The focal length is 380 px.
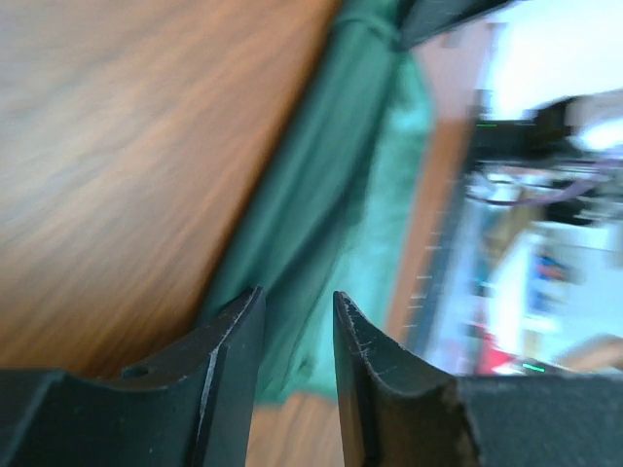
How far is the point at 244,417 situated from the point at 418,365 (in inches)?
2.20

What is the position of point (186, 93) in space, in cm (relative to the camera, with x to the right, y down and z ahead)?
(-4.0, -4.4, 11.5)

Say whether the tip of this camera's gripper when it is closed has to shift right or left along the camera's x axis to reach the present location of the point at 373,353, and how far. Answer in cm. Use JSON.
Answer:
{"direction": "right", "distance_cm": 2.1}

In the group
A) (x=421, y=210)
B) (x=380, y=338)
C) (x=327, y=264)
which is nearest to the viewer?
(x=380, y=338)

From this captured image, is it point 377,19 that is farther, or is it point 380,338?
point 377,19

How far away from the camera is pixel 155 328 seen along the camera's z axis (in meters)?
0.116

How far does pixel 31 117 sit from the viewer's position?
0.081 meters

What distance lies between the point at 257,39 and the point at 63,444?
0.456 feet

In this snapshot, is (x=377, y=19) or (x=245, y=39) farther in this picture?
(x=377, y=19)

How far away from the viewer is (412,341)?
405mm

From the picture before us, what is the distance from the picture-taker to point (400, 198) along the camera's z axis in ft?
0.977

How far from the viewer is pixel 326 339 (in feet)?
0.695

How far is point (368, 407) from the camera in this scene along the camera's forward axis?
0.053 metres

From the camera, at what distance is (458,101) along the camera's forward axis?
18.13 inches

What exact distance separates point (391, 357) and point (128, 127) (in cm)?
8.9

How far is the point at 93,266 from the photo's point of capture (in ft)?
0.318

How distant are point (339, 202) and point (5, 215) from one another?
0.150 meters

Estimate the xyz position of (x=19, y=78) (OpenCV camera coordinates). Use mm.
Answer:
(-62, -33, 78)

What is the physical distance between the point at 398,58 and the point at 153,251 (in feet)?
0.683

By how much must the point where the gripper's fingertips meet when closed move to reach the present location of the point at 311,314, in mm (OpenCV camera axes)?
(5, 15, 44)

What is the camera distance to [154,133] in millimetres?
107

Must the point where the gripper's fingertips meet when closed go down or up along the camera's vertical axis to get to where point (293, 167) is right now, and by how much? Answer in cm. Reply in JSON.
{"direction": "up", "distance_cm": 5.3}

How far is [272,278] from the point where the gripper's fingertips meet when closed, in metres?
0.020

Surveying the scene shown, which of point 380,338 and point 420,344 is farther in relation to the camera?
point 420,344

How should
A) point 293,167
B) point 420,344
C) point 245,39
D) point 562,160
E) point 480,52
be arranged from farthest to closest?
point 480,52
point 562,160
point 420,344
point 293,167
point 245,39

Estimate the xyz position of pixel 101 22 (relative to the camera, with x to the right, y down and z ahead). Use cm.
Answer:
(-5.2, -5.2, 9.1)

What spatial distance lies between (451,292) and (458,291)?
0.064m
